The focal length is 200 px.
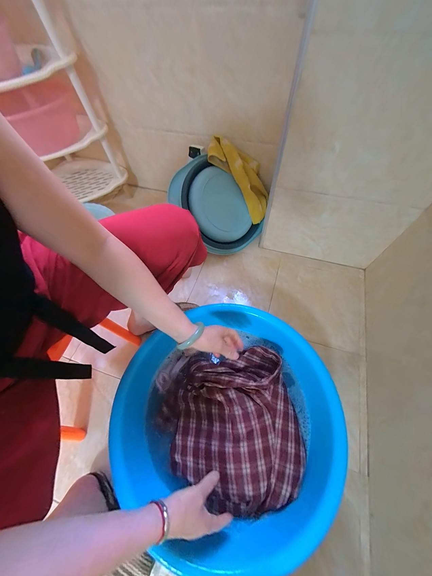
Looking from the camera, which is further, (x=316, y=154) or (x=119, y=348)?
(x=119, y=348)

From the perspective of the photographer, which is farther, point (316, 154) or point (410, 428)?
point (316, 154)

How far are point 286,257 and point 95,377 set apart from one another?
811 mm

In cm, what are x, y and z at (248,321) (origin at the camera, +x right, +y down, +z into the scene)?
(9.0, 9.4, 57.6)

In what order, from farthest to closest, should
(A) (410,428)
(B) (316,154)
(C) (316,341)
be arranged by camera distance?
(C) (316,341), (B) (316,154), (A) (410,428)

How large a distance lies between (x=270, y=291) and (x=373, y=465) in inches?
20.90

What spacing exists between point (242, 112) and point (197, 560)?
1103mm

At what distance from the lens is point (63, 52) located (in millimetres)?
606

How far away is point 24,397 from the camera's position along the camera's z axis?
355 mm

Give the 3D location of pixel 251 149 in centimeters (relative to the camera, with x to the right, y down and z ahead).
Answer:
(13.6, -53.2, 78.5)

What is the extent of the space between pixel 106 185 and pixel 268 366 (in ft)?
3.523

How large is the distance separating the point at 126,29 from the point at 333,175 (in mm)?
724

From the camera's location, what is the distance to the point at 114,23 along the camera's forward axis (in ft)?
1.921

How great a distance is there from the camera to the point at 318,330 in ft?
2.254

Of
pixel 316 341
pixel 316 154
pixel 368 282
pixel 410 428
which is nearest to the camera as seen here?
pixel 410 428

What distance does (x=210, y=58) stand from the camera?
1.981ft

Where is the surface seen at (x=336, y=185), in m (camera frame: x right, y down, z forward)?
(0.339, -0.289, 0.575)

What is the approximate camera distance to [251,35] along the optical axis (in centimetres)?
52.5

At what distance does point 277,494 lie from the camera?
41.8 centimetres

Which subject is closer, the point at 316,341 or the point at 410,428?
the point at 410,428

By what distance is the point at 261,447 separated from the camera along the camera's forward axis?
0.431m

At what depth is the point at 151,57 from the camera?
62.6 centimetres

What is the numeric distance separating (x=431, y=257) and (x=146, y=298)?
665mm
